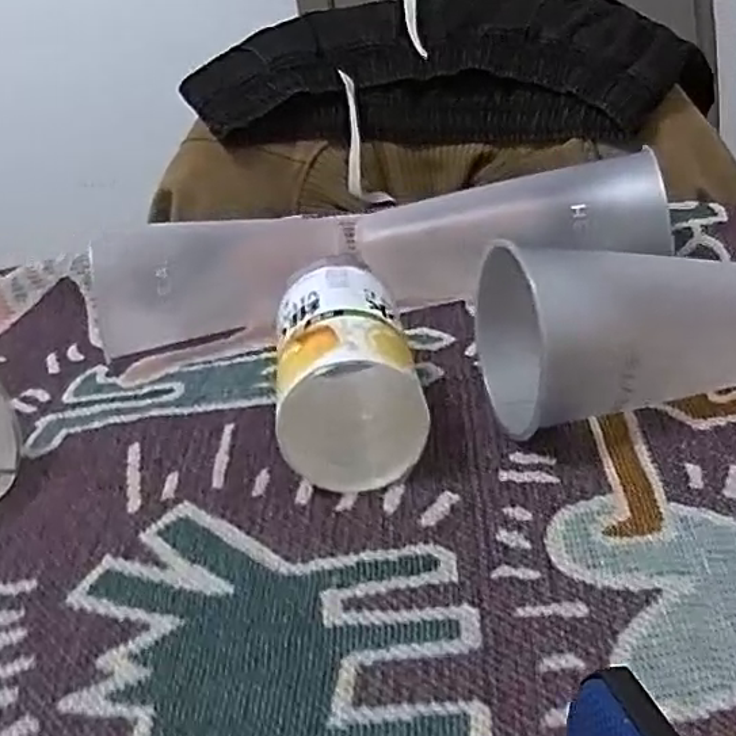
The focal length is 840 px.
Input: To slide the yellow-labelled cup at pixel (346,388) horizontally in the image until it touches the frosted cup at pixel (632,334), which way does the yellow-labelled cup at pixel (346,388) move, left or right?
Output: Right.
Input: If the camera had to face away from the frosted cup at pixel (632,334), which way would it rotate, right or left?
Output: Left.
